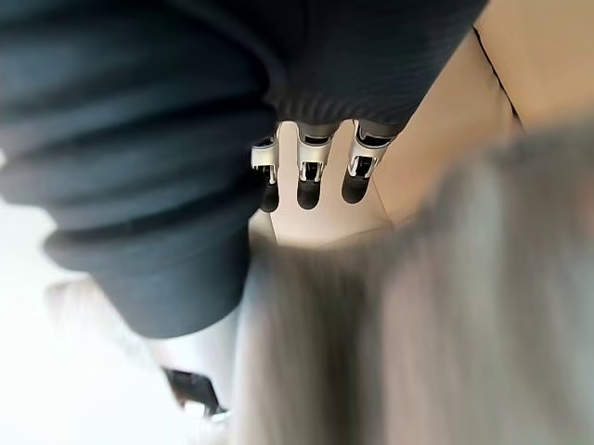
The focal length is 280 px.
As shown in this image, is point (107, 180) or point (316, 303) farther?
point (316, 303)

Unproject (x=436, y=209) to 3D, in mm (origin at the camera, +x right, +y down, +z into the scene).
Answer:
(42, -7, 81)

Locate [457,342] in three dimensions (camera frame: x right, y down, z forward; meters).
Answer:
(0.039, 0.025, 0.065)

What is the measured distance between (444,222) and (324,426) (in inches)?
2.28

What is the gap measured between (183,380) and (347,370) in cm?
4.4

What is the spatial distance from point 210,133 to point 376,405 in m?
0.068

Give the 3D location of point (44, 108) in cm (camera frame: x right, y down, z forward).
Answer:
(-3.3, -1.7, 3.7)

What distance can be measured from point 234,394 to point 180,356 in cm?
1.6

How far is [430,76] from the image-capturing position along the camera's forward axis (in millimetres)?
66

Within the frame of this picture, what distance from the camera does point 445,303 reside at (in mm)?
72

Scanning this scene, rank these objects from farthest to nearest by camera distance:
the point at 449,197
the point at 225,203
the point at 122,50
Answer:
the point at 449,197 → the point at 225,203 → the point at 122,50

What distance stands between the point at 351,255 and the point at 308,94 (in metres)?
0.049

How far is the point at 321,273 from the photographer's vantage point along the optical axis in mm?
79

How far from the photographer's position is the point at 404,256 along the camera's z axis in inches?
3.03

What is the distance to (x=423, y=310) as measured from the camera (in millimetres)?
73

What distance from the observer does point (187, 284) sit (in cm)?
6.1

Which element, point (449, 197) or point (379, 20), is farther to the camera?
point (449, 197)

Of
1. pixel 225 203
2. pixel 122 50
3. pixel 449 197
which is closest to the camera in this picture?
pixel 122 50

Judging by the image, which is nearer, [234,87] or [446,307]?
[234,87]

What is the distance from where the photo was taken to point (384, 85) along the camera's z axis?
0.067 m

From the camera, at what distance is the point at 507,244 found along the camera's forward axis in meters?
0.066

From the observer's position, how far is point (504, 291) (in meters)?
0.065

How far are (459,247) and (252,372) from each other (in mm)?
59
